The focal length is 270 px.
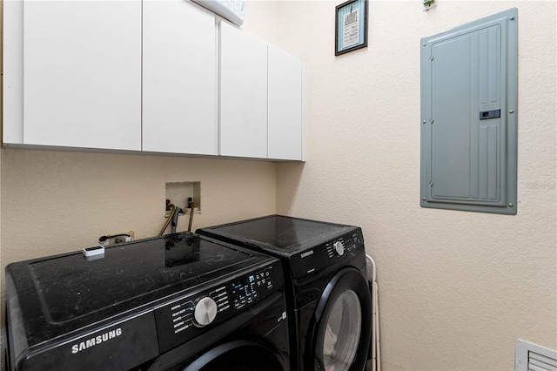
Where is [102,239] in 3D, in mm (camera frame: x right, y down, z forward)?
(-849, 262, 1283)

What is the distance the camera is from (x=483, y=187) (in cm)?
126

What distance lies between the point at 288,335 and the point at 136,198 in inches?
40.3

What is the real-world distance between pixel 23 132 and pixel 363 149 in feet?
5.17

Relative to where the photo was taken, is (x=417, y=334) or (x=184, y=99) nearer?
(x=184, y=99)

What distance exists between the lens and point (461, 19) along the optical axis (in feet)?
4.29

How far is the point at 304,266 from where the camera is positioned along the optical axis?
3.59 ft

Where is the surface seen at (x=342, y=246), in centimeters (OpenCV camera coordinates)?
(32, 30, 133)

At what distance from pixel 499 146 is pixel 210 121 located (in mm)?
1363

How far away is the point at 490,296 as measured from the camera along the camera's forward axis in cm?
125

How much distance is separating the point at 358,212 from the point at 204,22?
4.48ft

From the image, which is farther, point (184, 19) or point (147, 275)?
point (184, 19)

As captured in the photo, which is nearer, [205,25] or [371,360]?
[205,25]

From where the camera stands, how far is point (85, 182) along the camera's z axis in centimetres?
125

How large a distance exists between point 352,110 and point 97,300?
1.59 metres

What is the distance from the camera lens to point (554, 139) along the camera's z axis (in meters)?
1.09

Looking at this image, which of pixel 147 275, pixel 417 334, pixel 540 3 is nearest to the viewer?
pixel 147 275

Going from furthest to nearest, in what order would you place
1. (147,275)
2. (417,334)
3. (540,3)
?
(417,334)
(540,3)
(147,275)

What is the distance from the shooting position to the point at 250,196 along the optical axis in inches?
78.5

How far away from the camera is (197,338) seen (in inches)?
27.0

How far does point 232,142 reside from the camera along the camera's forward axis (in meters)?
1.45

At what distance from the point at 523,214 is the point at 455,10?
3.37ft

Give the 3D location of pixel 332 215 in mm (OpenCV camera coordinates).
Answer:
(369, 207, 1836)
